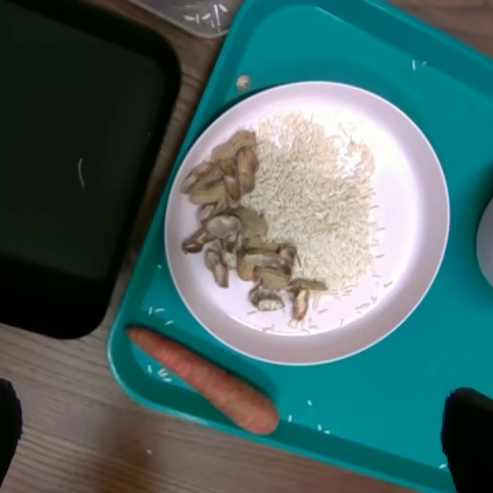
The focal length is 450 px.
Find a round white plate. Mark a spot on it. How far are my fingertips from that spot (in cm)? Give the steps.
Where the fingertips would meet: pixel (228, 405), depth ≈ 9.5 cm
Round white plate: pixel (351, 321), depth ≈ 32.3 cm
Forward = object depth − fingertip depth = 32.3 − 9.5 = 22.8 cm
Right of the fingertips ≈ 8.7 cm
Down from the fingertips ≈ 2.0 cm
Straight-line distance = √(forward² + right² + down²) = √(22.8² + 8.7² + 2.0²) = 24.5 cm
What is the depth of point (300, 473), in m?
0.36
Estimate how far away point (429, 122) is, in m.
0.30
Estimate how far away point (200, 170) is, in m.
0.28
